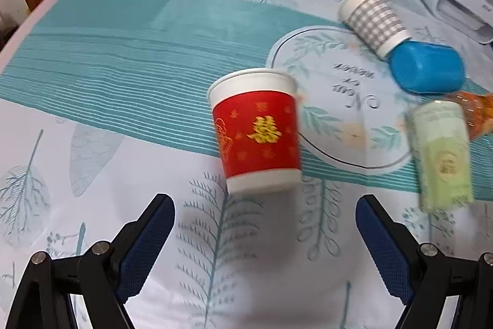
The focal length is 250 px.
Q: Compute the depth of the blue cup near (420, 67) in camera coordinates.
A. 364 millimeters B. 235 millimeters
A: B.
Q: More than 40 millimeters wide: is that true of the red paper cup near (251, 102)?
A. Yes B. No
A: A.
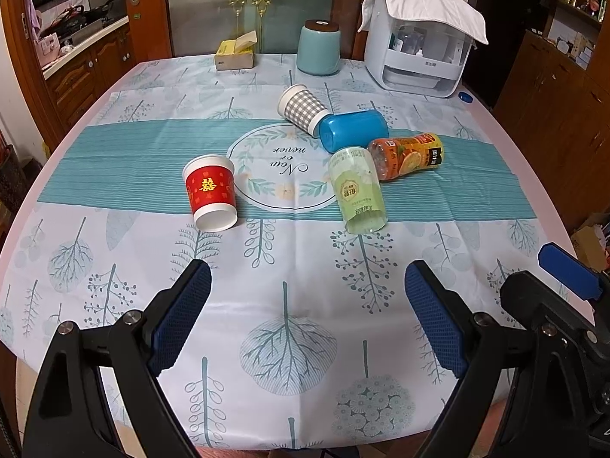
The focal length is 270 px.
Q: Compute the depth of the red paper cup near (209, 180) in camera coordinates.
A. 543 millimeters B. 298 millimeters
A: B.
